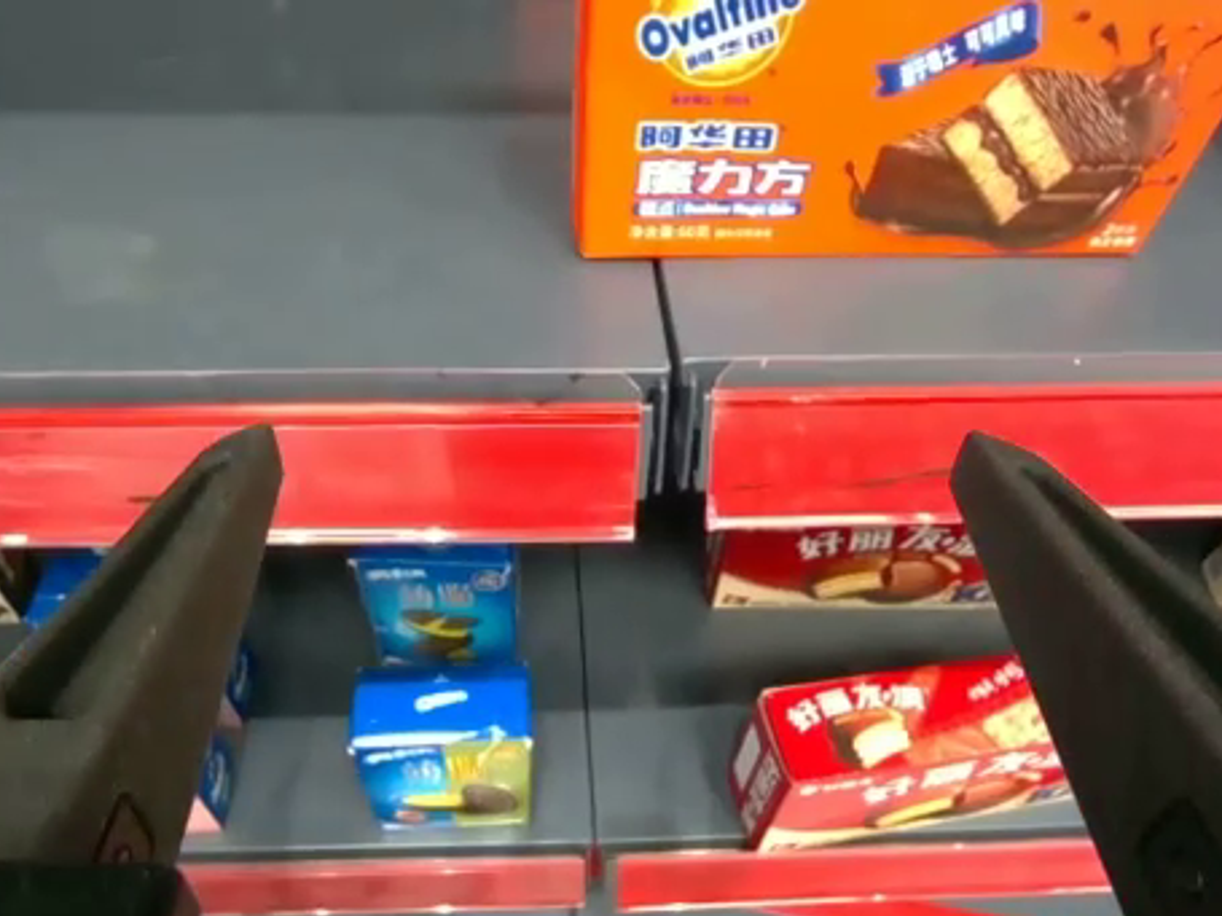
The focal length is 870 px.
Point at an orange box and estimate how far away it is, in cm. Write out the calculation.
Position in the image: (927, 122)
Endpoints: (576, 130), (1217, 130)
Apparent span = 1217 - 576 = 641 px
Physical span ≈ 17.6 cm
Distance from the camera = focal length * physical span / apparent span = 870 * 17.6 / 641 = 23.9 cm
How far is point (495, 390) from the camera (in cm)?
23.5
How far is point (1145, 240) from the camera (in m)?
0.272
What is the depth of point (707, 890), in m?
0.556
